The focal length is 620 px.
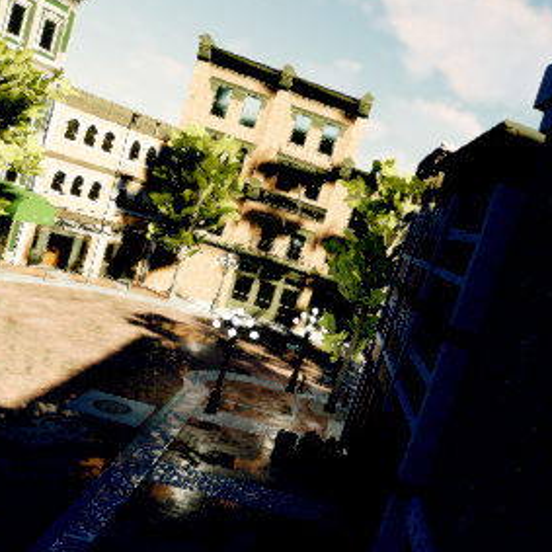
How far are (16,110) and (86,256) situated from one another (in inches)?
435

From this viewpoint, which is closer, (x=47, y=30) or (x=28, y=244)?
(x=47, y=30)

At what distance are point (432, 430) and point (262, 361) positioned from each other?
68.9 ft

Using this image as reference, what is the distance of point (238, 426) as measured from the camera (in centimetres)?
2092

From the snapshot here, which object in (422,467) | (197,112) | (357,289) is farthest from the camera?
(197,112)

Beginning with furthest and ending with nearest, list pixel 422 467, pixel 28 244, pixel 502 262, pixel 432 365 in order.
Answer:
pixel 28 244
pixel 432 365
pixel 422 467
pixel 502 262

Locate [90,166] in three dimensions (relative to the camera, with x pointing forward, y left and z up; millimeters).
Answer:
(37584, 9573, 5791)

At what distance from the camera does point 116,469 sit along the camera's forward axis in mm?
15934

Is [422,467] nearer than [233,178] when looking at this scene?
Yes

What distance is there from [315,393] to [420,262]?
13.0 meters

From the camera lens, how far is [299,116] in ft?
132

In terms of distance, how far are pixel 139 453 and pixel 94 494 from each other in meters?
2.63

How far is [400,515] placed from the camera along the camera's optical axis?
34.1 feet

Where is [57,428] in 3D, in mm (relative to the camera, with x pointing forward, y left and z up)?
(17878, 5530, -4089)

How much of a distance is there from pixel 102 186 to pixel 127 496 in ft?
86.0

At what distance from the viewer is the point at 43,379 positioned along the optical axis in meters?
21.2

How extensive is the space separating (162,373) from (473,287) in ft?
56.0

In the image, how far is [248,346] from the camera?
33423 millimetres

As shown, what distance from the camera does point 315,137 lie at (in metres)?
40.2

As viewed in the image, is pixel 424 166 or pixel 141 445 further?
pixel 424 166

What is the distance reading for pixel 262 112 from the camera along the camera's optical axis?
133 ft

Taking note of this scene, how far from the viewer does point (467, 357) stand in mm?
10066

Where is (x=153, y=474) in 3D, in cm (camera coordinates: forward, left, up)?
(1608, 287, -495)
